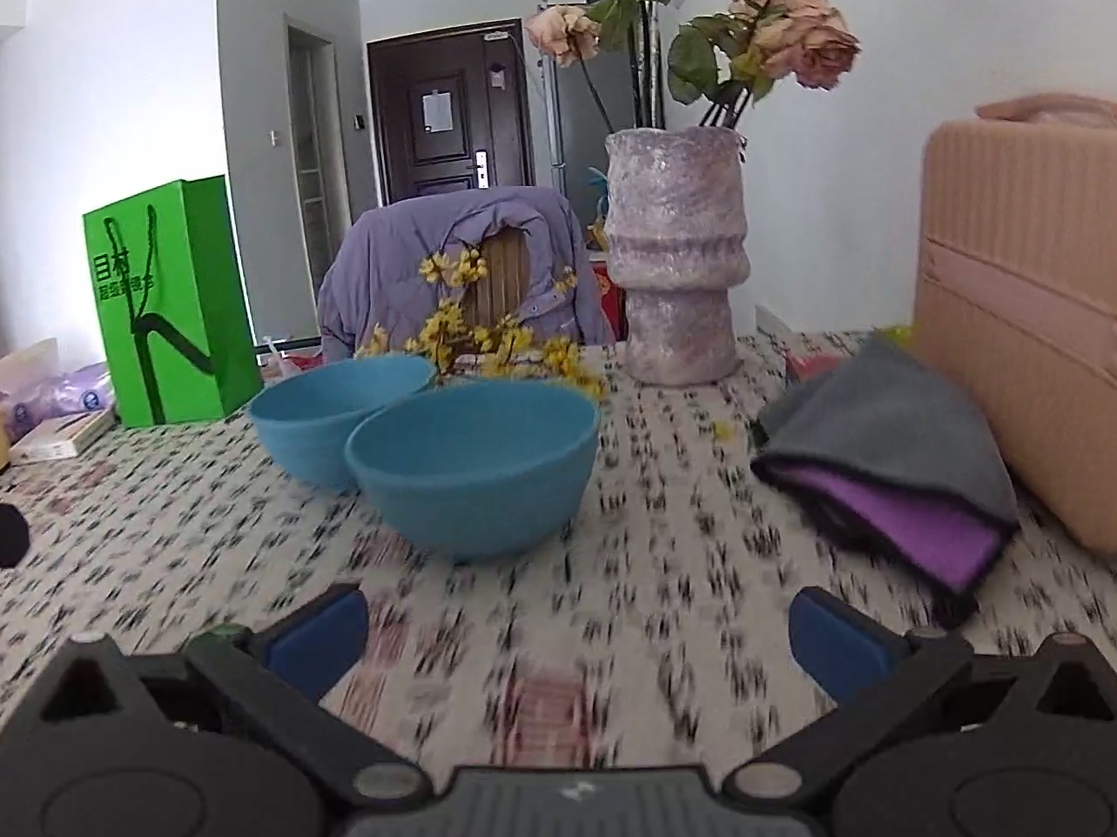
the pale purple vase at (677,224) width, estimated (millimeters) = 129
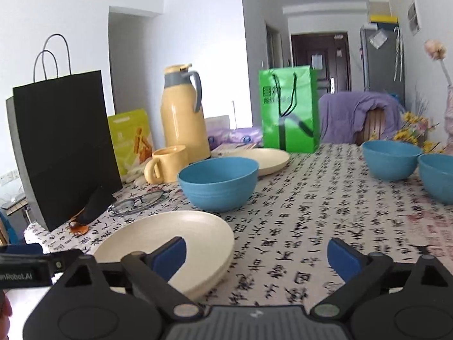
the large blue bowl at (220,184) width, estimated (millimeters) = 129
